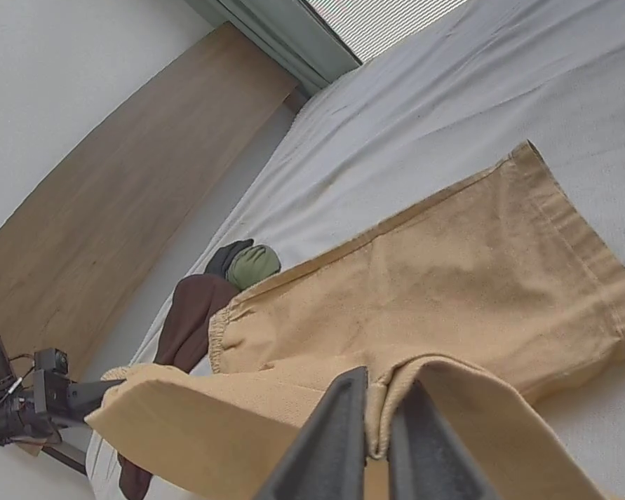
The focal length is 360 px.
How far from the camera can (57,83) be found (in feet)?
3.161

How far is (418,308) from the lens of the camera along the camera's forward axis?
0.317 metres

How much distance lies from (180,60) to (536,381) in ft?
4.437

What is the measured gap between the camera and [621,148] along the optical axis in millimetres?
225

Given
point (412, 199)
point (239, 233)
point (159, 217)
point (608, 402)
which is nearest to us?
point (608, 402)

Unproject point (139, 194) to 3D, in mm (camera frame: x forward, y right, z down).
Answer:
(1035, -512, -148)

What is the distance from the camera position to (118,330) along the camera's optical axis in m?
0.970

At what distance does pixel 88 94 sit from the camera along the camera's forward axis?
1021mm

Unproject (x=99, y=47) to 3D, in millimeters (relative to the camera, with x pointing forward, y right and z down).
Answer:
(1043, -754, -644)

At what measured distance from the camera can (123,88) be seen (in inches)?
42.81

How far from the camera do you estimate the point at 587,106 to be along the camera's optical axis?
0.275m

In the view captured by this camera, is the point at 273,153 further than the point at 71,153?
Yes

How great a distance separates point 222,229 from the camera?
1045 mm

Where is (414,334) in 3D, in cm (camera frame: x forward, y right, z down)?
(30.4, 8.5, 7.4)

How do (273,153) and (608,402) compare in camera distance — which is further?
(273,153)

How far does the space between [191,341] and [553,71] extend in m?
0.656

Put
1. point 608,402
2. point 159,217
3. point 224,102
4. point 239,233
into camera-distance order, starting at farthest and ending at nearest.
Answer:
point 224,102, point 159,217, point 239,233, point 608,402

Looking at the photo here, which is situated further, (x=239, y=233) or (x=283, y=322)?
(x=239, y=233)

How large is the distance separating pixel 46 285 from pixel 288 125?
97.6 centimetres

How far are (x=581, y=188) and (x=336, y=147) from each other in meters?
0.581

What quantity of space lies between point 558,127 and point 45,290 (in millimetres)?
1131

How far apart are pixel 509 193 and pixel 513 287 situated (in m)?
0.099

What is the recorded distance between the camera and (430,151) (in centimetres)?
46.2
